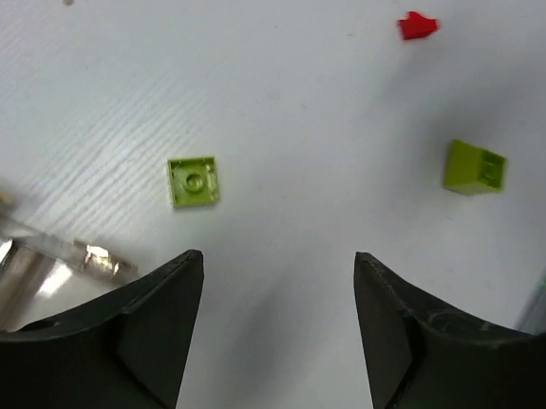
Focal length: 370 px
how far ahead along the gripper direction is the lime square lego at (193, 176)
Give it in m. 0.106 m forward.
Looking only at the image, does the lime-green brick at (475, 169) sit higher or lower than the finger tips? The lime-green brick at (475, 169) is higher in the image.
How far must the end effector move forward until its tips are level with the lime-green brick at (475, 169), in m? 0.155 m.
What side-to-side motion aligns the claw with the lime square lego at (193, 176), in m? Maybe 0.063 m left.
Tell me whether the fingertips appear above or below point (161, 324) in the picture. In the picture, the fingertips are above point (161, 324).
